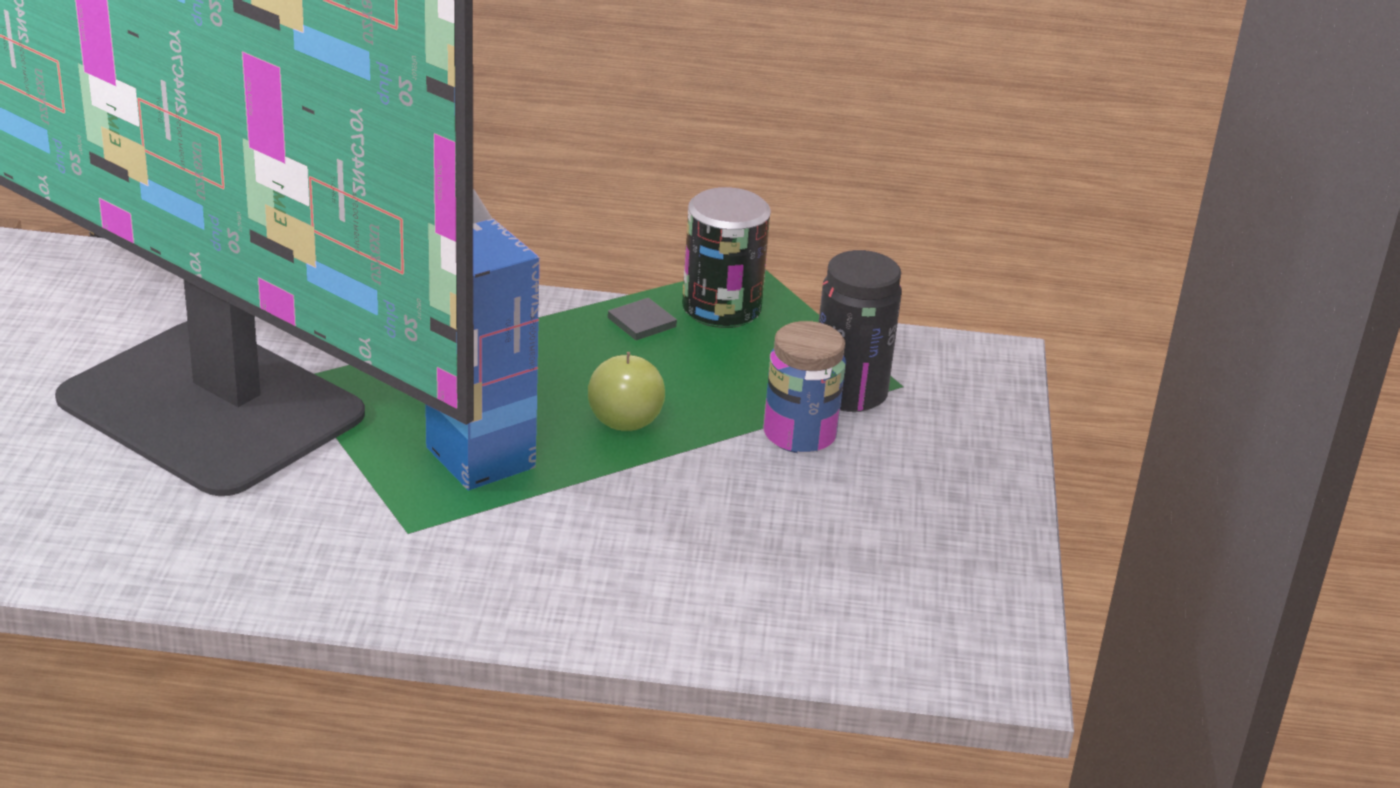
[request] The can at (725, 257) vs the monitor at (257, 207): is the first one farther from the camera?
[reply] yes
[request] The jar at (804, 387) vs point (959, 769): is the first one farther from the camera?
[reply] no
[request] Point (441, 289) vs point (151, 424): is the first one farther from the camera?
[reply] no
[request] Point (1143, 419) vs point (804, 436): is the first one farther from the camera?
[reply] yes
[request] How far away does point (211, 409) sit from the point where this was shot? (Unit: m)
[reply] about 1.64 m
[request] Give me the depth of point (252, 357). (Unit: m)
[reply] about 1.64 m
